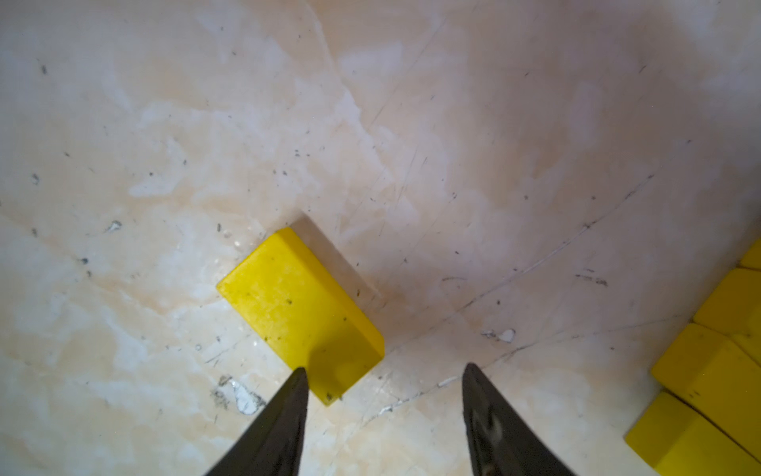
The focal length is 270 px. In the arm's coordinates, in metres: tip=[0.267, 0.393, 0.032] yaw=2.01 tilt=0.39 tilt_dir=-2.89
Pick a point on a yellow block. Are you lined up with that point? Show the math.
Yellow block: at (296, 305)
Where the gripper would land: (380, 374)
Gap right in the image: about -0.032 m
Gap up in the image: about 0.026 m
Image right, in the arm's axes = (cos(yaw), sin(yaw)) = (cos(2.01), sin(2.01)) = (-0.425, 0.905)
Image up, in the arm's axes = (-sin(yaw), cos(yaw)) = (-0.905, -0.425)
Move = gap right * image right + gap up * image up = -0.032 * (-0.425, 0.905) + 0.026 * (-0.905, -0.425) = (-0.010, -0.040) m
Goal = tip + move = (0.267, 0.393) + (-0.010, -0.040) = (0.257, 0.353) m
Length of the move = sqrt((-0.010)^2 + (-0.040)^2) = 0.041 m
Lined up (within 0.02 m)? 0.041 >= 0.02, so no
